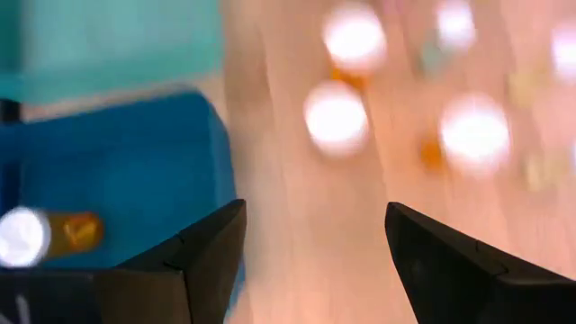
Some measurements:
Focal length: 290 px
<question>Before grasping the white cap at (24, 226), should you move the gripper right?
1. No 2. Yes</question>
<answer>1</answer>
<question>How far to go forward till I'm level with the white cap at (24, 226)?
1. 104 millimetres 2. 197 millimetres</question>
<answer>1</answer>
